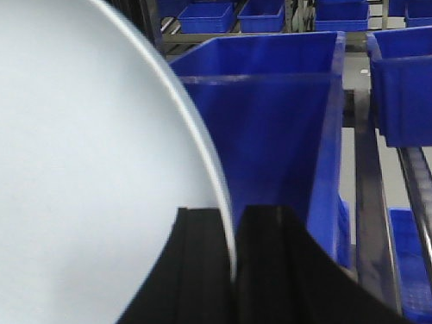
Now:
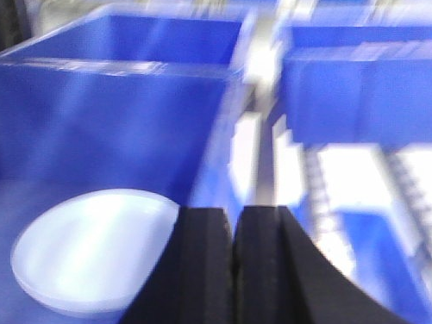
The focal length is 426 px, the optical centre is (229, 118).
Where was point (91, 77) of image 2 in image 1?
[215, 87]
